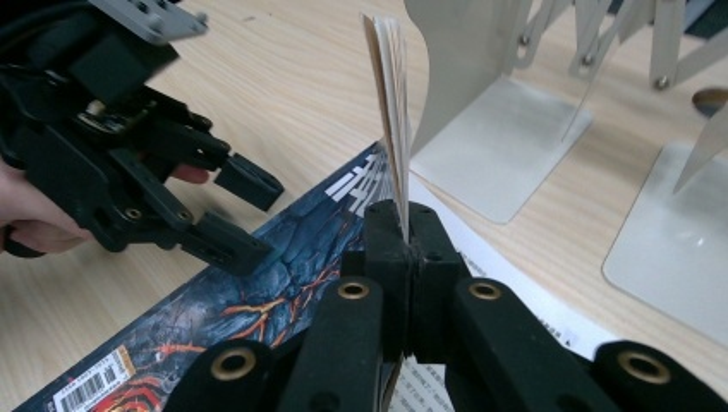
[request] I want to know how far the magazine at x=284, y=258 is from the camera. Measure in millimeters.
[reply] The magazine at x=284, y=258 lies at roughly 236 millimetres from the camera.
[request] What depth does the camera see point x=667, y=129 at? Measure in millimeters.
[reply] From the lens, point x=667, y=129 is about 283 millimetres away.
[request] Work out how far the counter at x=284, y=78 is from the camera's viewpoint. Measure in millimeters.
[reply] Seen from the camera, the counter at x=284, y=78 lies at a depth of 355 millimetres.
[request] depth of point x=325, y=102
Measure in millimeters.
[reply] Point x=325, y=102 sits 331 millimetres from the camera.
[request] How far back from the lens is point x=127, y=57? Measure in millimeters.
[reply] In this image, the depth of point x=127, y=57 is roughly 151 millimetres.
